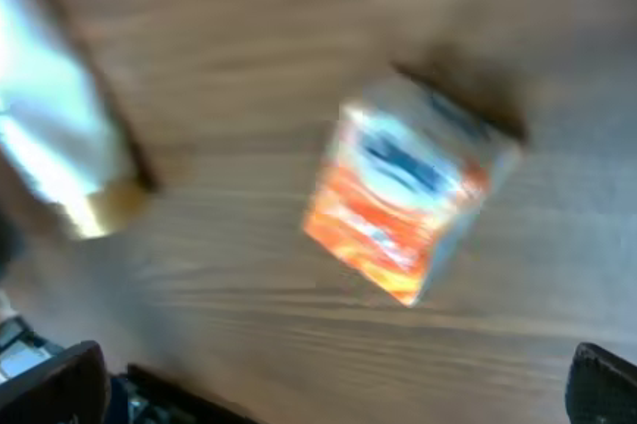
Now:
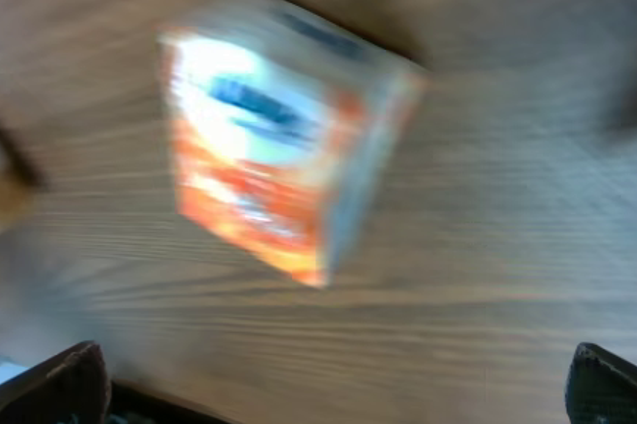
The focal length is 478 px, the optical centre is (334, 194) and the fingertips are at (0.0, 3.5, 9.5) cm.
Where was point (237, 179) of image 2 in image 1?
[372, 214]
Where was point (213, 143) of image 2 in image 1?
[359, 184]
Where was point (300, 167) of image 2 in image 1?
[427, 211]
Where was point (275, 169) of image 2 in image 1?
[406, 210]
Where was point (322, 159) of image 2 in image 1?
[443, 207]
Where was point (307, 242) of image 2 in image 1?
[415, 269]
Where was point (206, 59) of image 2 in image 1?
[372, 127]
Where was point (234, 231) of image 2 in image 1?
[352, 253]
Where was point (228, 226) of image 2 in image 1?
[348, 249]
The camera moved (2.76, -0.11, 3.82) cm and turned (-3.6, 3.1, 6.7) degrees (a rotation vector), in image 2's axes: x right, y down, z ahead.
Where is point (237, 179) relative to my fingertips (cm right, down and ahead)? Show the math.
Match in image 1: (372, 214)
Lens distortion: small
With the camera's turn undone = (372, 214) rotated by (3.6, -3.1, -6.7) degrees = (346, 181)
Disparity in x = 346 - 237 = 109 px
Pixels from centre = 346 - 334 = 12 px
Depth = (focal length * move right - pixels from centre * move ahead) / disparity = (478 * 2.76 - 12 * 3.82) / 109 = (1319.28 - 45.84) / 109 = 1273.44 / 109 = 11.7 cm
Right of the camera = (x - centre x) * depth / focal length = (237 - 334) * 11.7 / 478 = -2.4 cm
Down from the camera = (y - centre y) * depth / focal length = (179 - 194) * 11.7 / 478 = -0.4 cm
From the fingertips = (right, down, depth) - fingertips = (-2.4, -0.4, 11.7) - (0.0, 3.5, 9.5) = (-2.4, -3.9, 2.2) cm
Would the fingertips close on that exact spot? no
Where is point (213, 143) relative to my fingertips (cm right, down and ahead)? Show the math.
Match in image 1: (359, 184)
Lens distortion: small
With the camera's turn undone = (359, 184) rotated by (3.6, -3.1, -6.7) degrees = (330, 153)
Disparity in x = 330 - 213 = 117 px
Pixels from centre = 330 - 334 = -4 px
Depth = (focal length * move right - pixels from centre * move ahead) / disparity = (478 * 2.76 - (-4) * 3.82) / 117 = (1319.28 - (-15.28)) / 117 = 1334.56 / 117 = 11.4 cm
Right of the camera = (x - centre x) * depth / focal length = (213 - 334) * 11.4 / 478 = -2.9 cm
Down from the camera = (y - centre y) * depth / focal length = (143 - 194) * 11.4 / 478 = -1.2 cm
From the fingertips = (right, down, depth) - fingertips = (-2.9, -1.2, 11.4) - (0.0, 3.5, 9.5) = (-2.9, -4.7, 1.9) cm
Would the fingertips close on that exact spot? no
